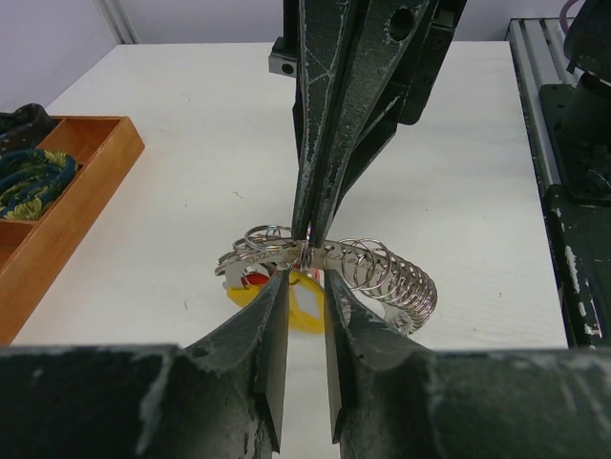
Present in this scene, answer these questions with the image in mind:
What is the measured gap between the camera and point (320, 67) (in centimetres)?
12.3

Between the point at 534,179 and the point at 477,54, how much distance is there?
0.876 ft

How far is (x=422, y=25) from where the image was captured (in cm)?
13.4

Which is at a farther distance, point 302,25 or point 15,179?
point 15,179

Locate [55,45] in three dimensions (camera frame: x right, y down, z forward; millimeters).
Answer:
(-429, -307, 618)

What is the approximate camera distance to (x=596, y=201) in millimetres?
340

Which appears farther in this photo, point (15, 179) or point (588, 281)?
point (15, 179)

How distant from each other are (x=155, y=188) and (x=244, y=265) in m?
0.31

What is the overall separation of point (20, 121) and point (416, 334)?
1.647 ft

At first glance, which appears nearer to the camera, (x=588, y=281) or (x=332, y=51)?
(x=332, y=51)

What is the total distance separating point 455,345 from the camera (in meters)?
0.28

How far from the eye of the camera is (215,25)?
0.70 m

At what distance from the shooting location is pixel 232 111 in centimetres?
51.8

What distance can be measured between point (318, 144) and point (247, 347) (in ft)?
0.26

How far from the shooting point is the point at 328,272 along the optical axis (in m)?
0.14

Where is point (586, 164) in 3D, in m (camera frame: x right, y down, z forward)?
(0.273, -0.063, 0.365)

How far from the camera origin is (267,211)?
38.8 centimetres

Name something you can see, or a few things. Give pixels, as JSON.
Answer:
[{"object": "keyring", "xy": [387, 273]}]
